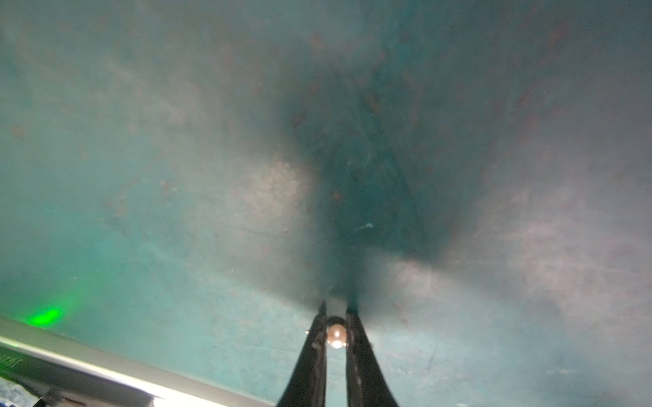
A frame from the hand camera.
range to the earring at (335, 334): 3.6 inches
